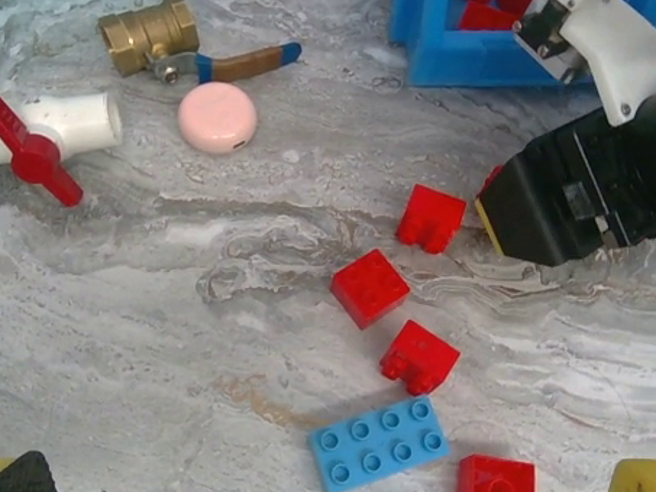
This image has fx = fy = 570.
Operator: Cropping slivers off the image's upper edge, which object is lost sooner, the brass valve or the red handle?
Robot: the brass valve
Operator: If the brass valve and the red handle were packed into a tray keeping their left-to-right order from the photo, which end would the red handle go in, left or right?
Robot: left
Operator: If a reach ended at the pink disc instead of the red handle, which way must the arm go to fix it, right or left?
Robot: left
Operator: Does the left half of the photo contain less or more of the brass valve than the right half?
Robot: more
